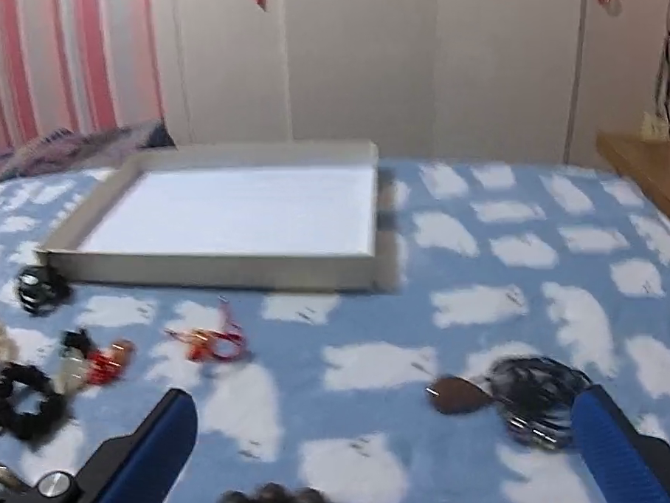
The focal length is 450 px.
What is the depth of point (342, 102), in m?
1.204
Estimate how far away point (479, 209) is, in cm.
46.9
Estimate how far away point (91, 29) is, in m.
1.550
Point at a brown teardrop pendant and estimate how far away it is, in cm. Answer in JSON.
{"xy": [452, 395], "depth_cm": 26.6}
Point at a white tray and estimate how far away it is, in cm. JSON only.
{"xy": [231, 215], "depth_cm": 46.1}
